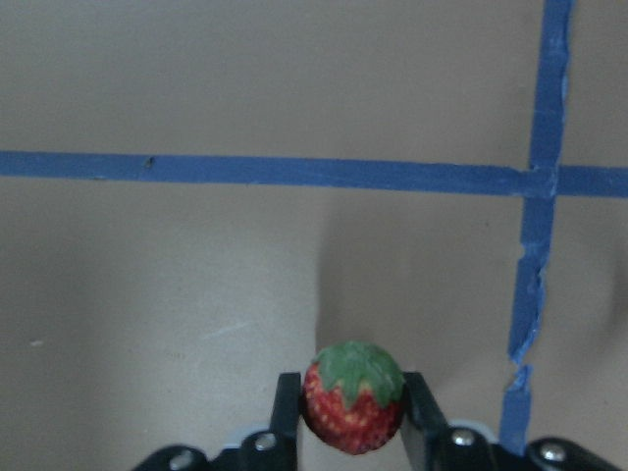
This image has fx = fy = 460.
by how far is the strawberry above or below the gripper axis in the wrist cam image
Give it in centimeters.
Looks like 1.8 cm up.
